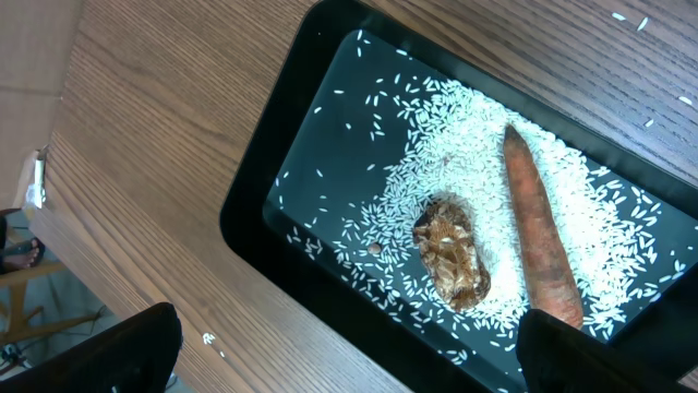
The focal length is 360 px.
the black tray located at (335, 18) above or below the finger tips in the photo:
above
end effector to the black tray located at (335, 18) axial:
0.174 m
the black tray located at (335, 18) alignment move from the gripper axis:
left by 0.009 m, up by 0.076 m
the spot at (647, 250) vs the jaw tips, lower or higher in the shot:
higher
